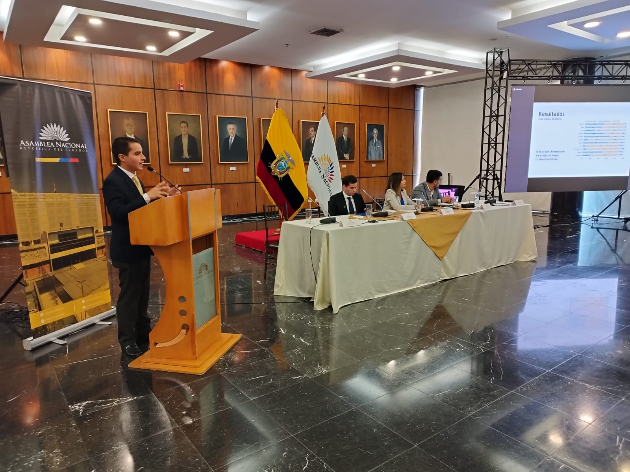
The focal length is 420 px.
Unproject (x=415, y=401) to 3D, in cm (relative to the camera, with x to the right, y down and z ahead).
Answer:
(58, 95, 240)

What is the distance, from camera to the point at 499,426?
217 cm

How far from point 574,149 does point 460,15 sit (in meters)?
3.26

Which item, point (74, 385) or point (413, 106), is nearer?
point (74, 385)

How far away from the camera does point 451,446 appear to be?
202 centimetres

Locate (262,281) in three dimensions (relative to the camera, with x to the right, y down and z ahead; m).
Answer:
(-0.62, 0.53, 4.95)

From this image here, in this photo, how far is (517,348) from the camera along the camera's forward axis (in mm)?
3100

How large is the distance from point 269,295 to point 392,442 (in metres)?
2.54

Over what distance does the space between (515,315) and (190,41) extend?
579cm

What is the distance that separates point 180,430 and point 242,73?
8473mm

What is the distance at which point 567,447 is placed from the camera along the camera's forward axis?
2.00 m

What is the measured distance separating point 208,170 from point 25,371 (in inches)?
264

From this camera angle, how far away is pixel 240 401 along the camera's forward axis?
7.90 feet

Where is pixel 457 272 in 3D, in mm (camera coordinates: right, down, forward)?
(1689, 437, 4977)

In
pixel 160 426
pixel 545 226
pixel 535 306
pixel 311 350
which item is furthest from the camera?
pixel 545 226

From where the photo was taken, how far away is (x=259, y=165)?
19.5ft

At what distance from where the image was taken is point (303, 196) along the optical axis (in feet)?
20.0

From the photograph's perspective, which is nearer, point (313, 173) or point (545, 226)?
point (313, 173)

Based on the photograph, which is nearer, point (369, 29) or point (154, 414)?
point (154, 414)

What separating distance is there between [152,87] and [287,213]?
177 inches

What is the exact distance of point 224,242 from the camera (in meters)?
7.30

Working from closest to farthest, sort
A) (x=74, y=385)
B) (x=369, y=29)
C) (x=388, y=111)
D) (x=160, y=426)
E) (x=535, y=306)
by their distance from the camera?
(x=160, y=426)
(x=74, y=385)
(x=535, y=306)
(x=369, y=29)
(x=388, y=111)

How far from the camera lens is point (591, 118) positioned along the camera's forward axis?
7359 mm
